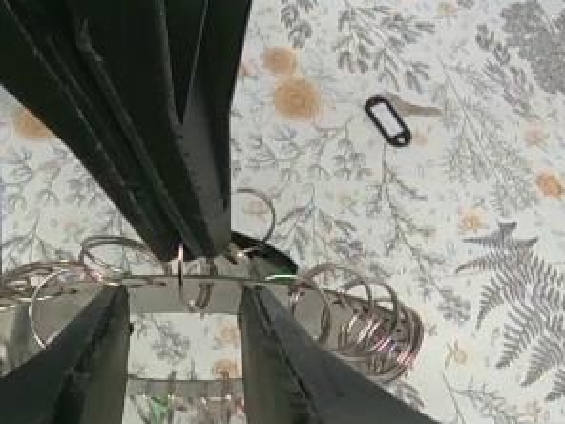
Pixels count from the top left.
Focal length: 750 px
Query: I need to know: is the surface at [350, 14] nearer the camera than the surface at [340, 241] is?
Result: No.
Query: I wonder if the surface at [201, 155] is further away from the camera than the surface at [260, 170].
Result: No.
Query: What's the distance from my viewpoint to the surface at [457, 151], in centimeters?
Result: About 61.1 cm.
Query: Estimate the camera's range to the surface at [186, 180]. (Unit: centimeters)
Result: About 14.2 cm.
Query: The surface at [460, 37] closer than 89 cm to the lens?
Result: Yes.
